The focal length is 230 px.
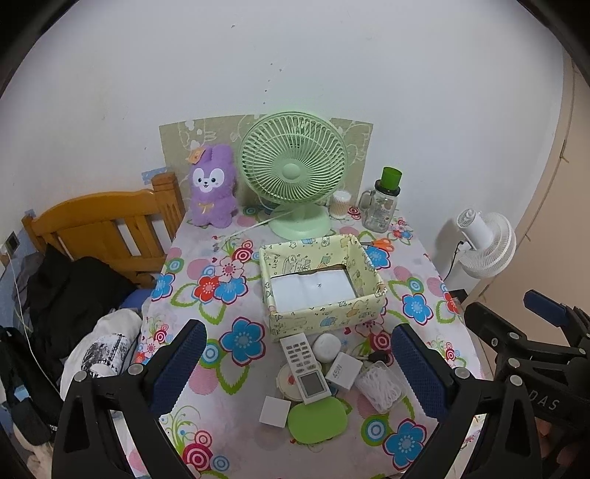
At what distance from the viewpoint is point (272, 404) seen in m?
0.289

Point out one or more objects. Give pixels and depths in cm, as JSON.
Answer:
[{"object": "white remote control", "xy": [304, 369], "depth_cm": 33.0}, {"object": "white charger block", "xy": [345, 370], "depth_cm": 33.1}, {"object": "yellow patterned storage box", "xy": [325, 321], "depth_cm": 36.5}, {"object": "counter", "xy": [207, 258], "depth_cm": 52.3}, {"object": "round flat tin", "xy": [286, 383], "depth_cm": 32.8}, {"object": "green desk fan", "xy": [293, 170], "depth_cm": 40.0}]

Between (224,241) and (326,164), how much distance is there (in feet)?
1.074

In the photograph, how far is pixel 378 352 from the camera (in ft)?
1.235

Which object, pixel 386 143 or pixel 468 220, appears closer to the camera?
pixel 386 143

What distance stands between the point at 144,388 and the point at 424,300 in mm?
545

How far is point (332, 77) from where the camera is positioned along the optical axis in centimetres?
43.7

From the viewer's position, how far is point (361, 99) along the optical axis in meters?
0.484

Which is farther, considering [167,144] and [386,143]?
[386,143]

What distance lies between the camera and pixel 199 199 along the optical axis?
547 millimetres

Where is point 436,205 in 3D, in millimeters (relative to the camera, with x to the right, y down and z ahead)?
(555, -207, 762)

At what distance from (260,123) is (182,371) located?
40.2 centimetres

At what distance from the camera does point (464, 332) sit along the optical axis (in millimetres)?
402

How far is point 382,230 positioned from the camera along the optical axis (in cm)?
62.5

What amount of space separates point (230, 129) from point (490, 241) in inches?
38.17

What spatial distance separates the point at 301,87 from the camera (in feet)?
1.490

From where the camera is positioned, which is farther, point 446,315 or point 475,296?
point 475,296

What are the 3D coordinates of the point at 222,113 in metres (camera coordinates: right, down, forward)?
(-0.193, -0.375, 0.479)
